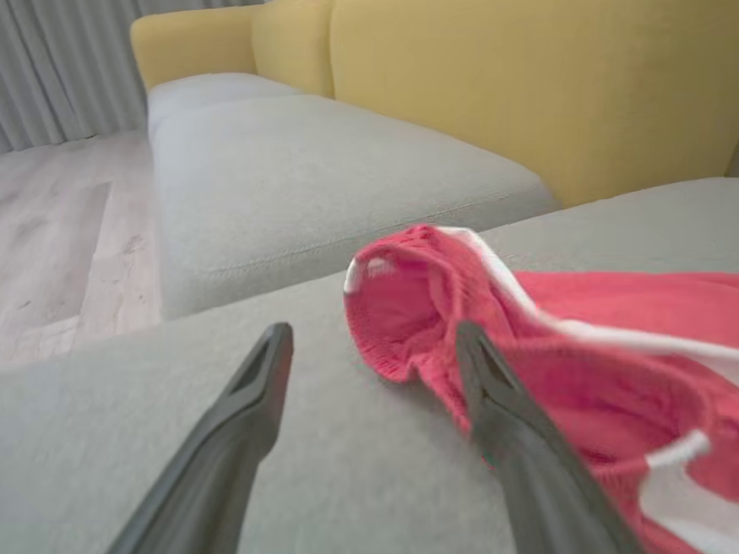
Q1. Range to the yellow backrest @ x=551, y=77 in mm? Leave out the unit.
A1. 631

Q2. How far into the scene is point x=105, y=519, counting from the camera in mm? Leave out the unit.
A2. 162

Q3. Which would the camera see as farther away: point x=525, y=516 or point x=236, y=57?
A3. point x=236, y=57

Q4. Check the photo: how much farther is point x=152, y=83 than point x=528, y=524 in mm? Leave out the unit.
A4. 2287

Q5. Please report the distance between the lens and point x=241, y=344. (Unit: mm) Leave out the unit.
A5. 264

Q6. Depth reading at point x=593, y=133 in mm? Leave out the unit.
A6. 595

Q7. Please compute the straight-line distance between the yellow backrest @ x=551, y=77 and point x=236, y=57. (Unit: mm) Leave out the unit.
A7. 2253

